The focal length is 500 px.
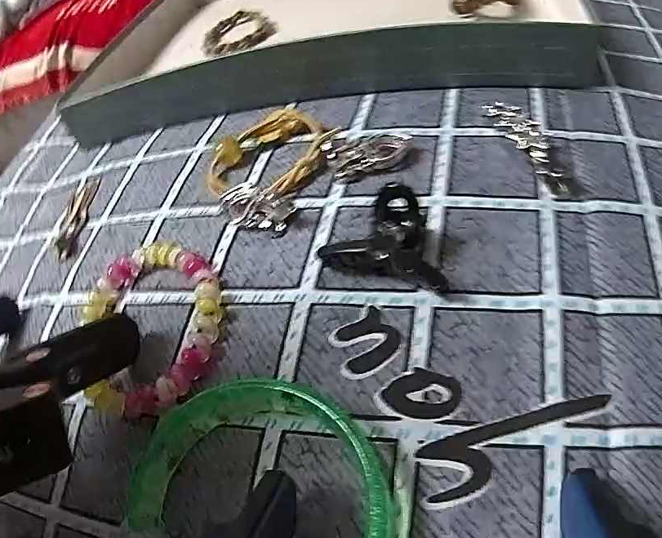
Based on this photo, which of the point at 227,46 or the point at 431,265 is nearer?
the point at 431,265

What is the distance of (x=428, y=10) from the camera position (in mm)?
281

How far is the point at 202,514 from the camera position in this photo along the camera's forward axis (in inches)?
5.00

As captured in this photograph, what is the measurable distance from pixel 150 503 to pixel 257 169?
0.457 ft

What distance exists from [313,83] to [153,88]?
0.276 feet

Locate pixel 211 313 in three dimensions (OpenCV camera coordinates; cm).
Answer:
(-4.1, 1.4, 16.6)

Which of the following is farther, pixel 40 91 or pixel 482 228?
pixel 40 91

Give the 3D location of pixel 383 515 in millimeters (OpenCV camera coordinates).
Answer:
(11, 57, 106)

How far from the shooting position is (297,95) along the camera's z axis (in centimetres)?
23.9

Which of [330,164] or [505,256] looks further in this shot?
[330,164]

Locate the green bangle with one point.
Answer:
(373, 488)

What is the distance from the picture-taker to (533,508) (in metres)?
0.106

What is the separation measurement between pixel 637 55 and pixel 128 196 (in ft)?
0.897

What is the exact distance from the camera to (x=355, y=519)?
0.116 metres

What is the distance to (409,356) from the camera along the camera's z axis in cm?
14.2

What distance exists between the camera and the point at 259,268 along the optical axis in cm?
17.7

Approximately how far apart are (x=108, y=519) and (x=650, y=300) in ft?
0.602

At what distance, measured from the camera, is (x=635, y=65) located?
0.709ft
